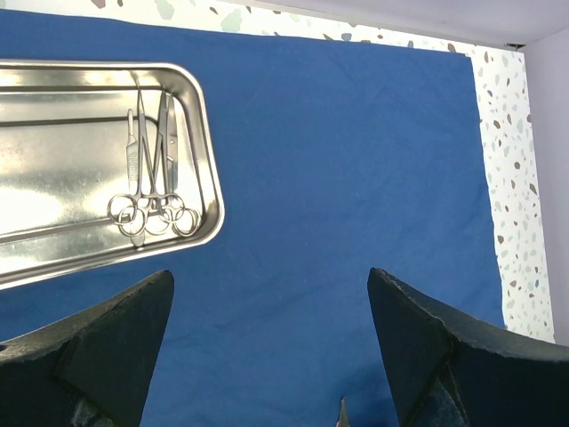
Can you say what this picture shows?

A metal tray holding scissor-like surgical instruments sits on a blue cloth over a speckled surface, with two dark gripper fingers in the foreground.

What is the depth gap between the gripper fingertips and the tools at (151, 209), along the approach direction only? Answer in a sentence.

I'd say 142 millimetres.

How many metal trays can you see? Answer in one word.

One

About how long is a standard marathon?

About 42.2 kilometres

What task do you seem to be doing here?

I seem to be handling or sorting surgical instruments with the tray.

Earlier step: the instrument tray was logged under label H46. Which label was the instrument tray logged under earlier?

Label H46

